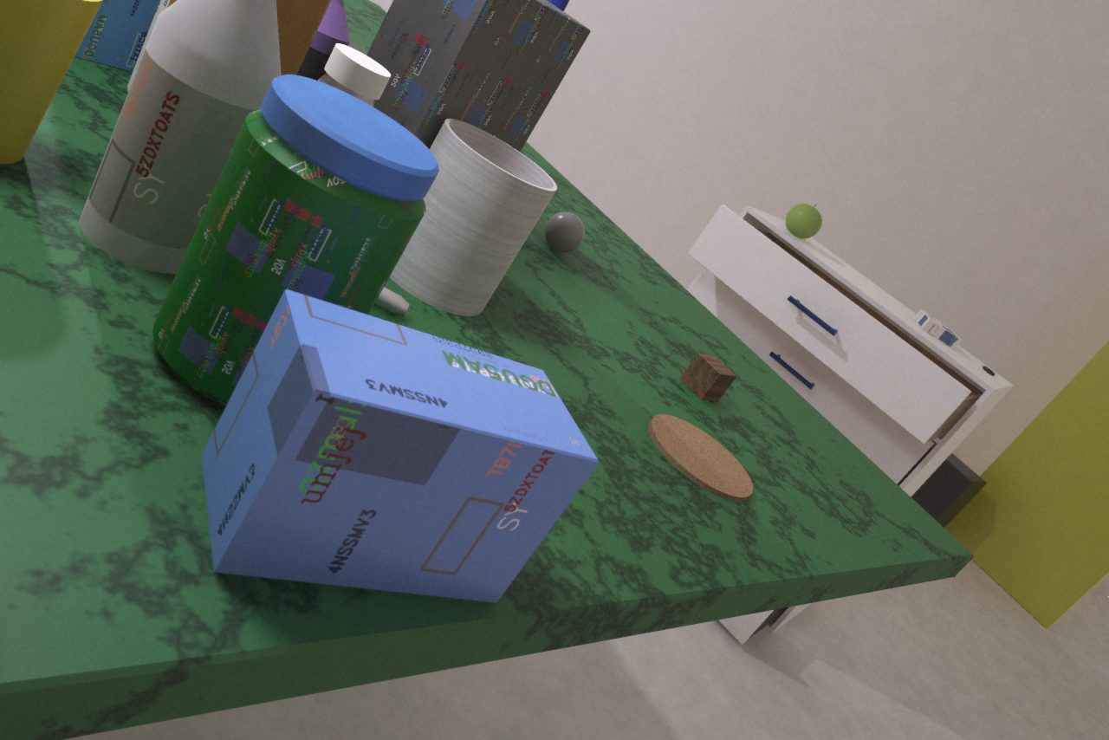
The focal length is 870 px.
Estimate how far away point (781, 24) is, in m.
2.76
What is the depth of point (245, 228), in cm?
33.7
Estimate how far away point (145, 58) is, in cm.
39.2
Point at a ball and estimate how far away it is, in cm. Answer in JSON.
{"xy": [564, 231], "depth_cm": 84.7}
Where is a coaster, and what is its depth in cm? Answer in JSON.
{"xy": [700, 457], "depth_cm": 61.5}
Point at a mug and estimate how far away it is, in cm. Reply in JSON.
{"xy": [471, 219], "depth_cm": 55.9}
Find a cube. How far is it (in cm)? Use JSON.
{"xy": [708, 377], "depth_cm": 73.3}
